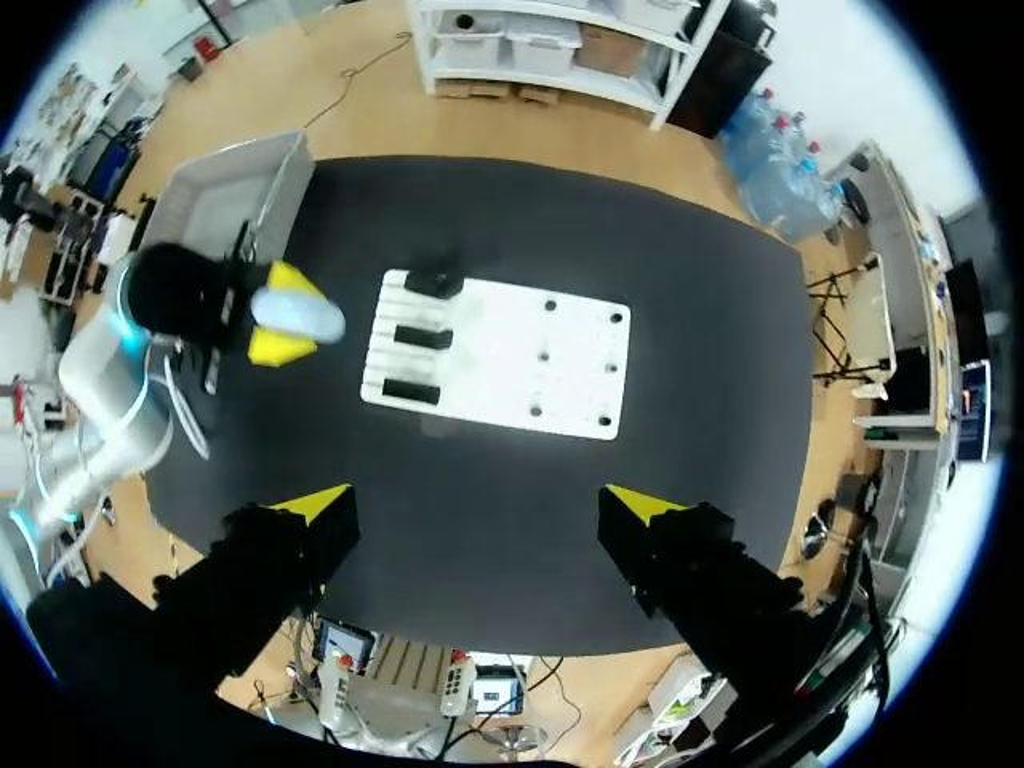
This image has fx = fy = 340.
Prompt: Hey, how wide's the board at pixel (509, 365)?
A) 32.1 centimeters
B) 64.9 centimeters
C) 15.9 centimeters
D) 7.8 centimeters
Response: C)

Prompt: Before I go further, how long is the board at pixel (509, 365)?
A) 29.5 centimeters
B) 20.2 centimeters
Response: A)

Prompt: ok so the case at pixel (316, 320) and the box at pixel (242, 188), which one is further away from the camera in this shot
A) the box
B) the case
Response: A)

Prompt: Please tell me the depth of the board at pixel (509, 365) as seen from the camera.
A) 81.4 centimeters
B) 37.1 centimeters
C) 392.2 centimeters
D) 178.6 centimeters
Response: B)

